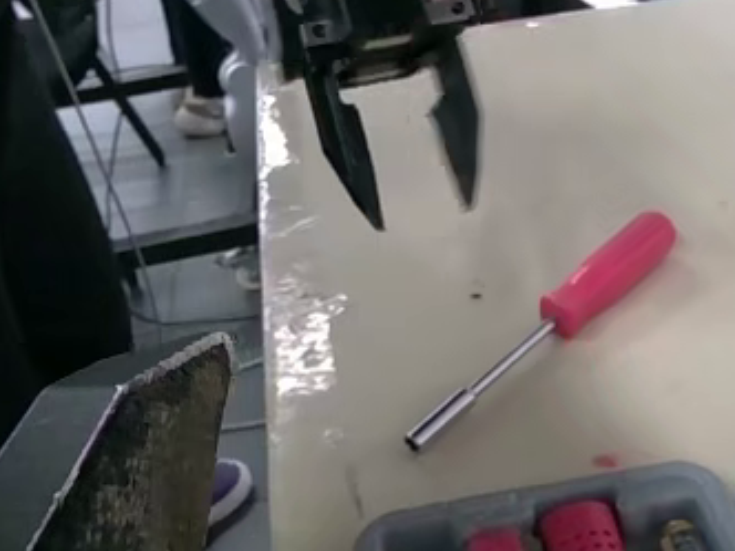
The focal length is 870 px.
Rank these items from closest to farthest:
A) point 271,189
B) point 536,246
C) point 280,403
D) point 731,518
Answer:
1. point 731,518
2. point 280,403
3. point 536,246
4. point 271,189

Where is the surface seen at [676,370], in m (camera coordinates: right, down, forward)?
(0.123, 0.038, 0.333)

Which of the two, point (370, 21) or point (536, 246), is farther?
point (536, 246)

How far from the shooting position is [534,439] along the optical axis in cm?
31.6

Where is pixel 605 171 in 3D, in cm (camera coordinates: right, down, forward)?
(13.2, -5.7, 47.2)

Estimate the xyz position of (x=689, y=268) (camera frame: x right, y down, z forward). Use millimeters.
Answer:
(148, -3, 388)

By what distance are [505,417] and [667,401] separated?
62 mm

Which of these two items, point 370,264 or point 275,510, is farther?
point 370,264

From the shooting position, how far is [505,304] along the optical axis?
0.389 m

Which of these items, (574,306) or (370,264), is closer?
(574,306)

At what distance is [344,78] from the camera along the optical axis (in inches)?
14.26

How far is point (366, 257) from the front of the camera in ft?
1.448

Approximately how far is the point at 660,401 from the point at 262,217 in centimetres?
26.4

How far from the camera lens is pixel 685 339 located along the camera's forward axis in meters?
0.348

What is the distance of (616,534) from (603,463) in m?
0.046

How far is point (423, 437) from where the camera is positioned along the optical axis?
323mm

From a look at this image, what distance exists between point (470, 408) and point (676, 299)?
0.110 m

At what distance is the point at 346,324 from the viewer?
0.398 m

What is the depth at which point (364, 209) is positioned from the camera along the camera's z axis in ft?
1.249

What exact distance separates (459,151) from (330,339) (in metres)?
0.101

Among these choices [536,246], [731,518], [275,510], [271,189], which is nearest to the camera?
[731,518]

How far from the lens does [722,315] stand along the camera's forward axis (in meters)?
0.357

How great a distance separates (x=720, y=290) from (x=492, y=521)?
171 mm
